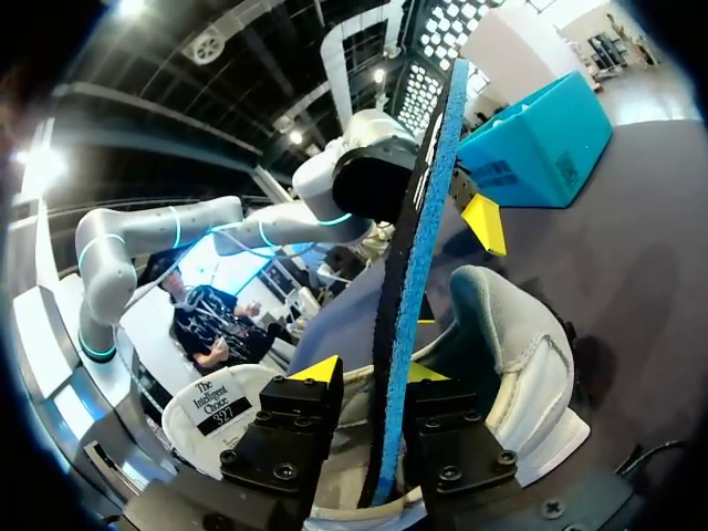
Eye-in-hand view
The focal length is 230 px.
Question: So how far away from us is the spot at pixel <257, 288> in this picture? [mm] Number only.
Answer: 3528

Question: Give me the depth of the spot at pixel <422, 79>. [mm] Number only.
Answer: 4784

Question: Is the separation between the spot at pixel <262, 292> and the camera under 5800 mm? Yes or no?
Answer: Yes.

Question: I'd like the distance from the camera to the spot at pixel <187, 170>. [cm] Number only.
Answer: 344.3

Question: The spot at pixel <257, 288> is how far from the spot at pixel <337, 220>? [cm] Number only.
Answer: 363.4

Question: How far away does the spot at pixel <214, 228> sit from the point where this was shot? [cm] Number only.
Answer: 50.7

